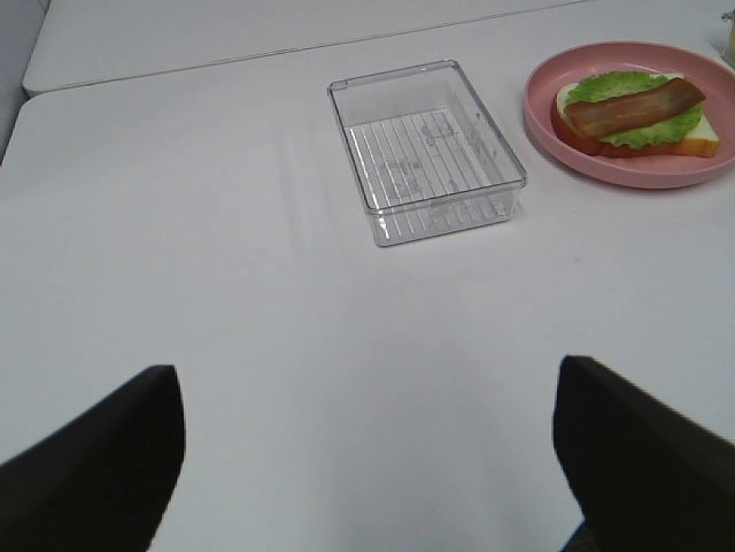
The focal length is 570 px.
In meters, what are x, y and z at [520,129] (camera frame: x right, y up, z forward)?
(0.156, 0.122, 0.571)

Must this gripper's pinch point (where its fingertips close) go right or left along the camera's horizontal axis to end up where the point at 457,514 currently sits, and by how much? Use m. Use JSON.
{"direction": "right", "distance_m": 0.054}

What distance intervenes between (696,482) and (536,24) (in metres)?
0.720

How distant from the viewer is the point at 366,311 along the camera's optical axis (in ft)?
1.429

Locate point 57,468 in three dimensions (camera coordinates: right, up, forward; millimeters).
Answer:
(-42, -30, 79)

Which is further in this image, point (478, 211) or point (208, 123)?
point (208, 123)

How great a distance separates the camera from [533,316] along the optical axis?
423mm

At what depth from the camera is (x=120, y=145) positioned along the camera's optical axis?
593mm

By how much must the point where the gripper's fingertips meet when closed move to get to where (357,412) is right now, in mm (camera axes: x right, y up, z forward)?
(-5, -76, 260)

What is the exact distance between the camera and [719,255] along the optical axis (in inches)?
17.76

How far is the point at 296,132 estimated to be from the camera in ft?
1.936

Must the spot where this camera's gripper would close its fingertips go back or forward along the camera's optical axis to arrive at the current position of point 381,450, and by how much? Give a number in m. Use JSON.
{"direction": "forward", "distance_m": 0.242}

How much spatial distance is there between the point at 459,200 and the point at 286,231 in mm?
154

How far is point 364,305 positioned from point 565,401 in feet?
1.075

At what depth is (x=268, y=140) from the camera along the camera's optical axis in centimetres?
58.4

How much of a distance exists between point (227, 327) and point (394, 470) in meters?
0.166

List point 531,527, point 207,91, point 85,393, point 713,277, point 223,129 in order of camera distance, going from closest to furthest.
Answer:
point 531,527 → point 85,393 → point 713,277 → point 223,129 → point 207,91

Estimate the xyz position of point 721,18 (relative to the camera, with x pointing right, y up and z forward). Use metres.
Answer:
(0.400, 0.260, 0.641)

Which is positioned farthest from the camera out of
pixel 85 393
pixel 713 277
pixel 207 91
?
pixel 207 91

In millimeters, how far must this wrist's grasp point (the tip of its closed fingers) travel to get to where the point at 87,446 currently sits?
55

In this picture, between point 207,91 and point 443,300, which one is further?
point 207,91

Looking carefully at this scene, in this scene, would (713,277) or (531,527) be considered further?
(713,277)

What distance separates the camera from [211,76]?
67.0 centimetres

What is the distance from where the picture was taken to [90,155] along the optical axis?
58.5cm

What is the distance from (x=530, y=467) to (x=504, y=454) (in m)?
0.016

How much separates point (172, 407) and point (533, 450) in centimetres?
29.8

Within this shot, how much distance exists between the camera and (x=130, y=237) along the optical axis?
0.504 metres
